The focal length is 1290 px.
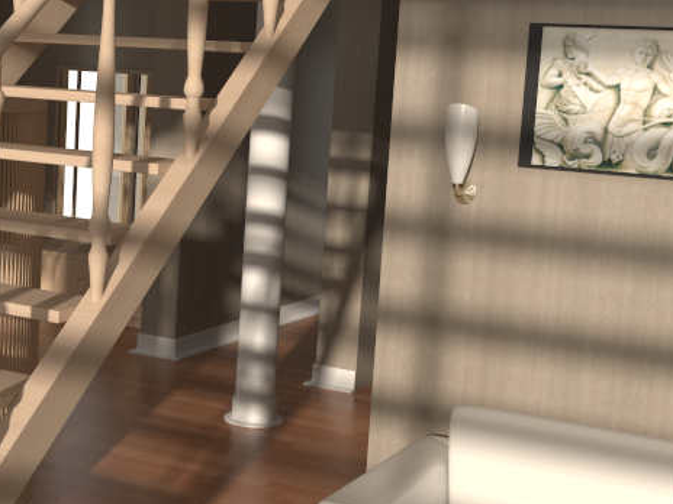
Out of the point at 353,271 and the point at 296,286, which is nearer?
the point at 353,271

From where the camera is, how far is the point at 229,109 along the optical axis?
357cm

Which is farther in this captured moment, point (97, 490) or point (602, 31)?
point (97, 490)

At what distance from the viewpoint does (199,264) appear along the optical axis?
7.98 m

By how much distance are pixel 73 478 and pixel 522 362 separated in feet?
6.79

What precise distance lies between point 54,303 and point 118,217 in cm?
608

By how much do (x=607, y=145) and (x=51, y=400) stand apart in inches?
87.3

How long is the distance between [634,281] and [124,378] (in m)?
3.65

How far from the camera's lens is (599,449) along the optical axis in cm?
404

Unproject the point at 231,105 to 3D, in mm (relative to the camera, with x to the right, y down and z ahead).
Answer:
(-295, -412, 3583)

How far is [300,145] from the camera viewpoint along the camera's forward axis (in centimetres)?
911

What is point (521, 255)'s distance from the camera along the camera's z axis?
4534 millimetres

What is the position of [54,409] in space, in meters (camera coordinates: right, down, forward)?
(-0.66, 0.37, 2.96)

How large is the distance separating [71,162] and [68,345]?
26.6 inches

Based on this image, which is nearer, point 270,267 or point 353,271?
point 270,267

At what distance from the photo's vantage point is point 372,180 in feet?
23.7

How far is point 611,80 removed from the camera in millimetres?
4336

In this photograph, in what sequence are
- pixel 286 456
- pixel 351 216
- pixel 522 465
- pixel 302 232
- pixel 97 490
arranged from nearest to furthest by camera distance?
1. pixel 522 465
2. pixel 97 490
3. pixel 286 456
4. pixel 351 216
5. pixel 302 232

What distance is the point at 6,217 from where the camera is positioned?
11.1 ft

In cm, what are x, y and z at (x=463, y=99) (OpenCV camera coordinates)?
(44, -54, 456)

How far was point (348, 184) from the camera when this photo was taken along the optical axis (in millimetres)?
7240

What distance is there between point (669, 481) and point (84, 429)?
3158mm

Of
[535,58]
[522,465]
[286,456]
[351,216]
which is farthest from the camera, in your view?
[351,216]
